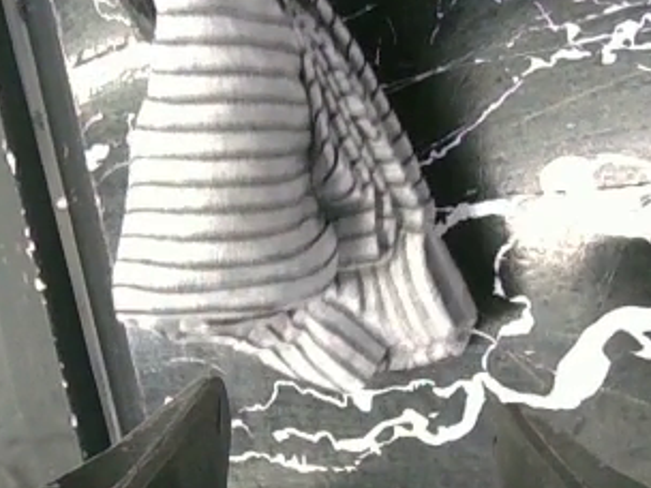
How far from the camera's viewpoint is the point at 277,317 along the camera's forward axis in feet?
0.67

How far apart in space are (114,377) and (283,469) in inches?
3.80

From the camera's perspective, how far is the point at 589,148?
20.4 centimetres

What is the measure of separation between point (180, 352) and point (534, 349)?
0.13 metres

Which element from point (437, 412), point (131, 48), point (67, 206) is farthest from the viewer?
point (67, 206)

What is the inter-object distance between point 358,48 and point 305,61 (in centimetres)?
2.1

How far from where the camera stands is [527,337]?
220mm

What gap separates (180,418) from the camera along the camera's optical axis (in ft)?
0.43

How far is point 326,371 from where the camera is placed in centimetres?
21.9

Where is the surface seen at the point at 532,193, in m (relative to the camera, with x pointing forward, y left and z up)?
(0.214, -0.053, 0.013)

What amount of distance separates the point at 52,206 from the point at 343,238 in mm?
175

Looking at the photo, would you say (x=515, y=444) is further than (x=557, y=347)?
No

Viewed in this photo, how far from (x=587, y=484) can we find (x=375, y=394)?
0.15 m

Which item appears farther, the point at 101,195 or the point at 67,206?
the point at 67,206

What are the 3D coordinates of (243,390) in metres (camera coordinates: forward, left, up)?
(0.284, 0.028, -0.050)

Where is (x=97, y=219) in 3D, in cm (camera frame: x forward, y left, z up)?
(31.9, 8.5, 0.9)

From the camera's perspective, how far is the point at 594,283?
0.21 m

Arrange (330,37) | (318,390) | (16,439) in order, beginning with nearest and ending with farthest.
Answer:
(330,37) → (318,390) → (16,439)

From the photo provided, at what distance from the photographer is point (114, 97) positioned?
300 mm

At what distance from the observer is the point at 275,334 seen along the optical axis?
0.688ft

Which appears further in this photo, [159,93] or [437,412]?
[437,412]

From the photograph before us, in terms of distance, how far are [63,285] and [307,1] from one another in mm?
189

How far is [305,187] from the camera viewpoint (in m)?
0.20
